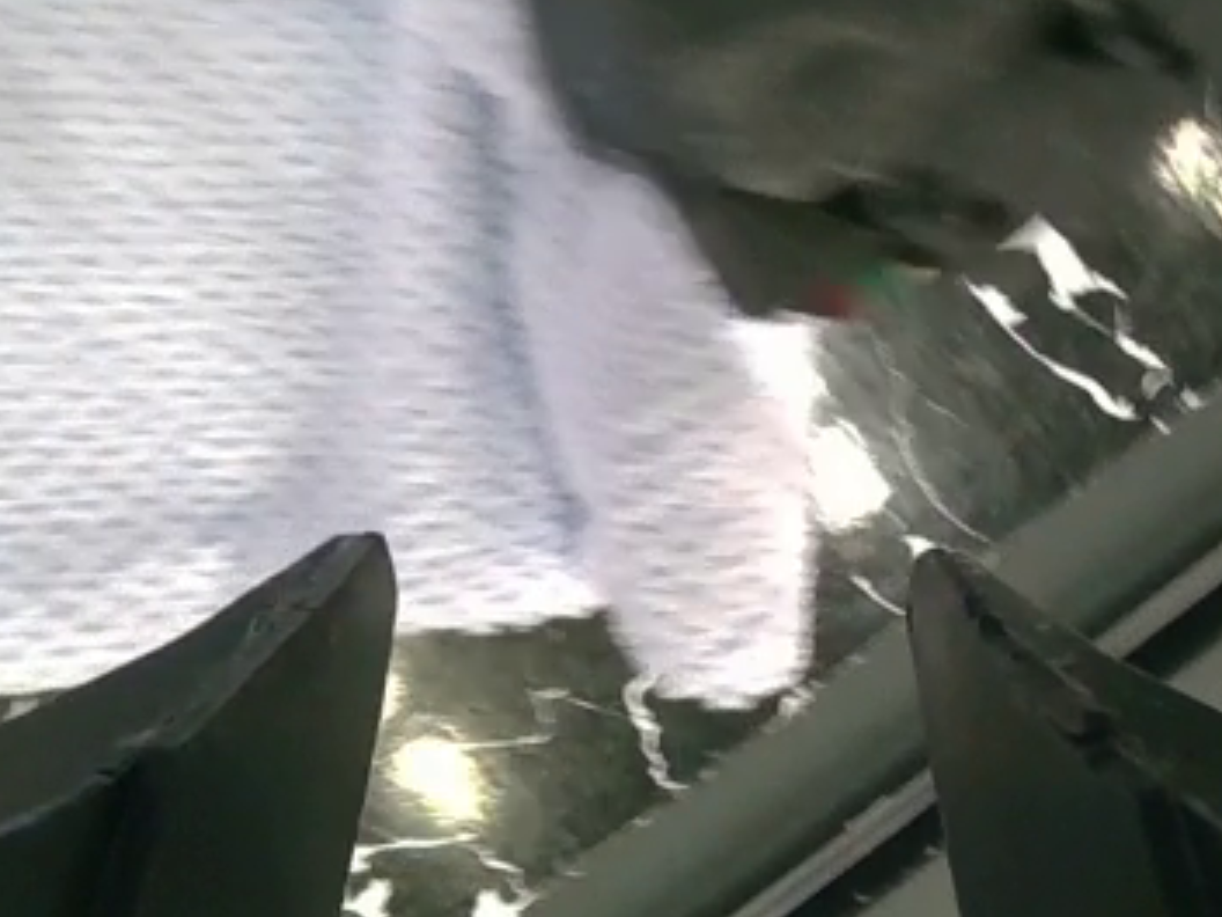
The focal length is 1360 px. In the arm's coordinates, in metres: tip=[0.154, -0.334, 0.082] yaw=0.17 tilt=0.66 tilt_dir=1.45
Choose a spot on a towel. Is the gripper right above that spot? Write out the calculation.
Towel: pixel (8, 224)
Spot straight below the gripper: (573, 455)
Error right in the image ≈ -0.076 m
Error up in the image ≈ 0.034 m
Image right, in the arm's axes = (cos(yaw), sin(yaw)) = (cos(0.17), sin(0.17)) = (0.986, 0.169)
Image up, in the arm's axes = (-sin(yaw), cos(yaw)) = (-0.169, 0.986)
Move = error right × image right + error up × image up = -0.076 × (0.986, 0.169) + 0.034 × (-0.169, 0.986) = (-0.081, 0.021) m
New position = tip + move = (0.154, -0.334) + (-0.081, 0.021) = (0.073, -0.313) m
Distance to move = √((-0.081)² + 0.021²) = 0.084 m
Lined up (within 0.02 m)? 0.084 ≥ 0.02, so no
